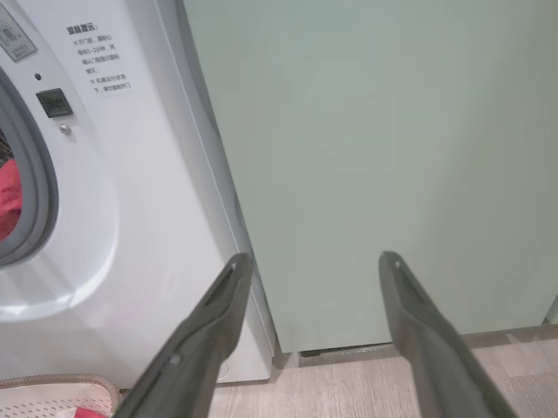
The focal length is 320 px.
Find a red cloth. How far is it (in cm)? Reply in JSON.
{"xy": [2, 198], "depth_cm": 38.2}
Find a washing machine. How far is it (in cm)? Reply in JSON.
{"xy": [51, 79], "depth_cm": 26.5}
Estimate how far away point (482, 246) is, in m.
0.404
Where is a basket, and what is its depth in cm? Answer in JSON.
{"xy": [2, 413], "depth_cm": 47.9}
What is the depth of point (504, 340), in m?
0.609
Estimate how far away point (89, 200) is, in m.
0.340
